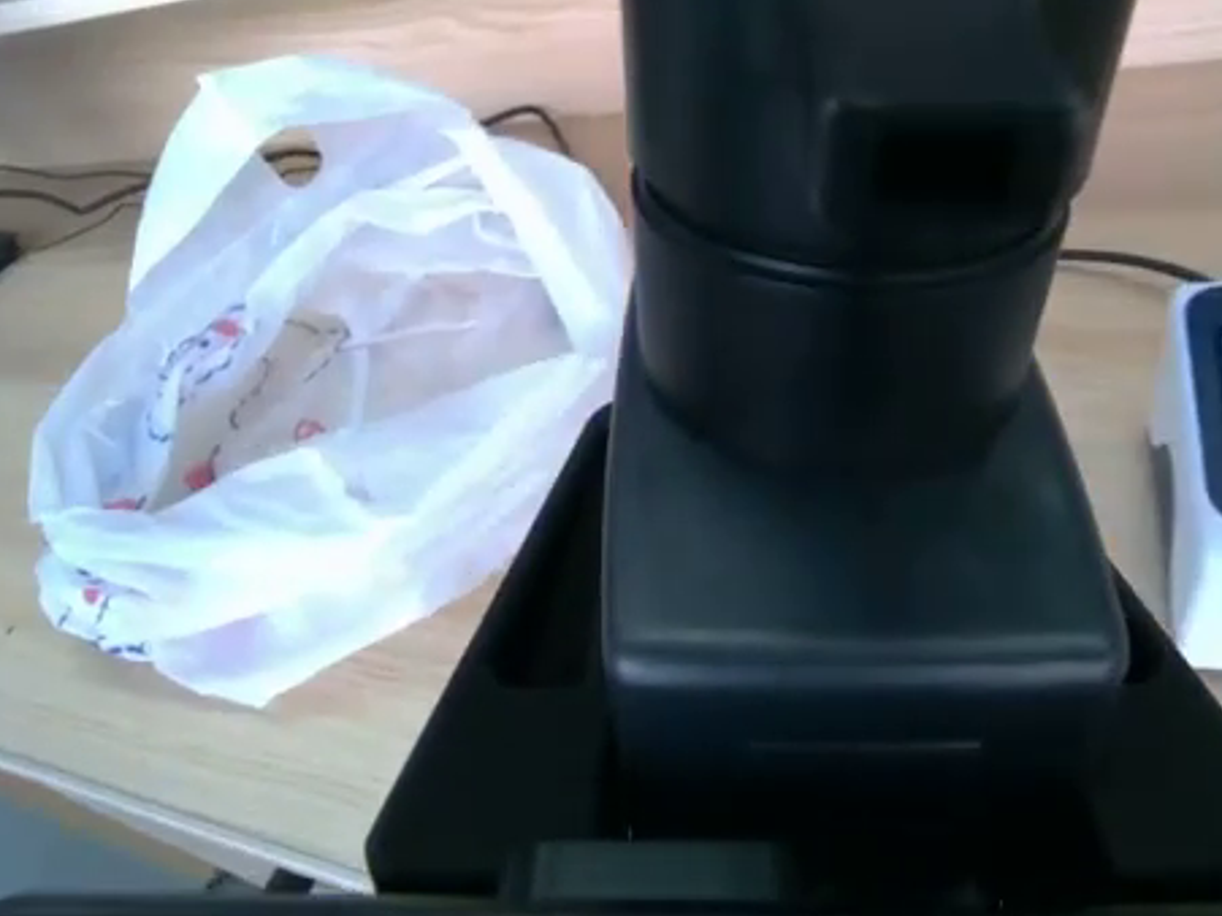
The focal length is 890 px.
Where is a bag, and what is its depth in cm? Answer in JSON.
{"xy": [312, 378], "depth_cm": 49.6}
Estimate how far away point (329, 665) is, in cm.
34.7
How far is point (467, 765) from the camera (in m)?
0.073
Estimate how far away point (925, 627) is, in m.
0.067
